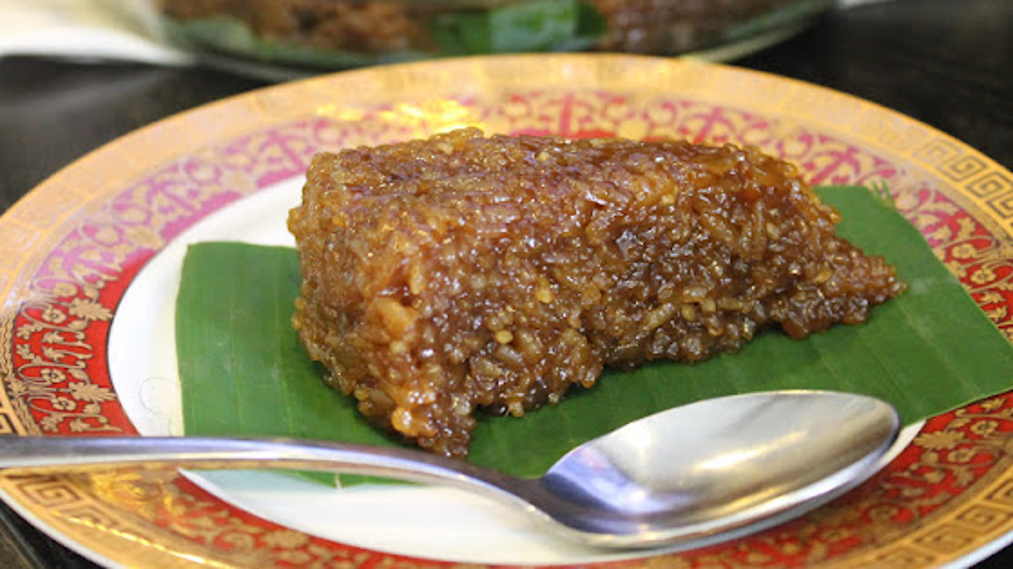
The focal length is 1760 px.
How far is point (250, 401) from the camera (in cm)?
30.4
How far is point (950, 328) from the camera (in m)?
0.310
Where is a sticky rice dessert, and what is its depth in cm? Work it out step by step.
Location: (555, 267)
Opposite edges: (305, 289), (881, 261)
Apparent size = sqrt((881 - 305)**2 + (289 - 261)**2) = 577 px
Physical size ~ 10.0 cm
Distance from the camera = focal length * physical size / apparent size = 1760 * 10.0 / 577 = 30.5 cm
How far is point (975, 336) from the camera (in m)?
0.306
